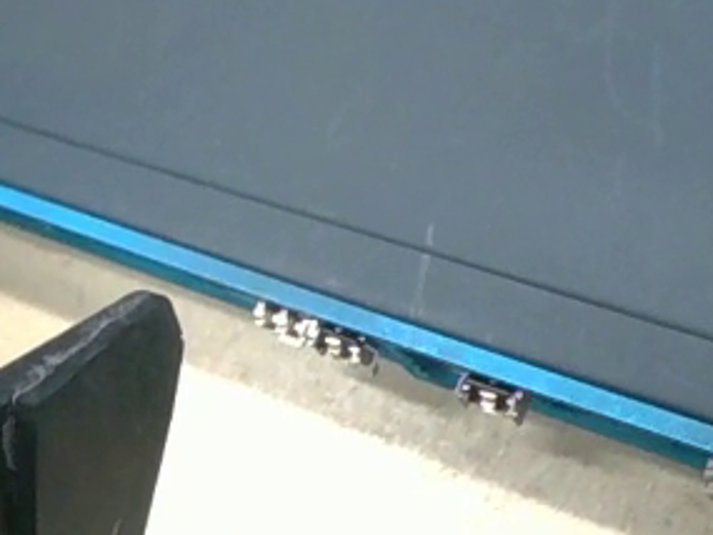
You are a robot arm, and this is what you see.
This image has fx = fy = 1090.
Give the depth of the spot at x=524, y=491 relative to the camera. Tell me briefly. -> Relative to the camera, the spot at x=524, y=491 sits at a depth of 253 mm.
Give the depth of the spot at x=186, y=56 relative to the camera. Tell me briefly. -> Relative to the camera, the spot at x=186, y=56 sits at a depth of 278 mm.
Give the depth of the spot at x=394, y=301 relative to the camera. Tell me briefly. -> Relative to the camera, the spot at x=394, y=301 sits at a depth of 234 mm.
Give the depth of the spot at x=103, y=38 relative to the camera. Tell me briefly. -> Relative to the camera, the spot at x=103, y=38 sits at a depth of 289 mm.
